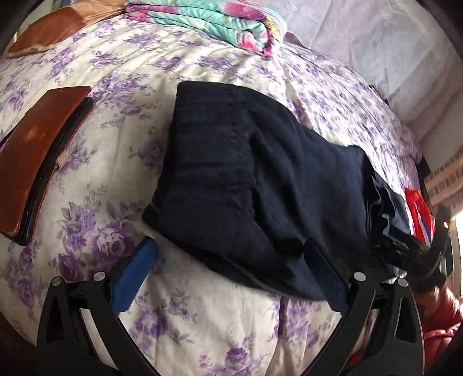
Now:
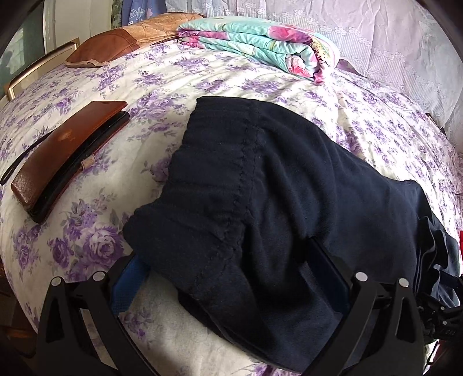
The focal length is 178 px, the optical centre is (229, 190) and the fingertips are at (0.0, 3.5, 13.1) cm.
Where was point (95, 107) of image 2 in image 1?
[55, 96]
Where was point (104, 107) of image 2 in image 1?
[66, 96]
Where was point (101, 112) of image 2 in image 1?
[65, 102]
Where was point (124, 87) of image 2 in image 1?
[80, 70]
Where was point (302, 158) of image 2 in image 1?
[276, 131]
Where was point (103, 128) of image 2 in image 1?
[71, 119]
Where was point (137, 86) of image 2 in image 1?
[93, 68]
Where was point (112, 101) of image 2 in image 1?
[71, 88]
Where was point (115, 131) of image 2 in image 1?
[82, 119]
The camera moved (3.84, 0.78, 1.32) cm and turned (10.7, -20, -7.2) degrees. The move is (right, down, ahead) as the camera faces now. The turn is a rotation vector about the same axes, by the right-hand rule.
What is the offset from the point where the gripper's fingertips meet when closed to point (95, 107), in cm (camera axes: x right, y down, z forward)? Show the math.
In image 1: (55, 96)
Lens distortion: too large to triangulate
Depth ≈ 14.8 cm
Right of the camera ≈ -15.7 cm
Down from the camera ≈ -9.7 cm
Offset = (right, down, depth) - fingertips = (-15.7, -9.7, 14.8) - (0.0, 3.5, 13.1) = (-15.7, -13.2, 1.7) cm
Between the fingers? no
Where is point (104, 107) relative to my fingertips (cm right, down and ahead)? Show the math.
In image 1: (66, 96)
Lens distortion: too large to triangulate
Depth ≈ 14.7 cm
Right of the camera ≈ -14.1 cm
Down from the camera ≈ -9.2 cm
Offset = (right, down, depth) - fingertips = (-14.1, -9.2, 14.7) - (0.0, 3.5, 13.1) = (-14.1, -12.7, 1.6) cm
Between the fingers? no
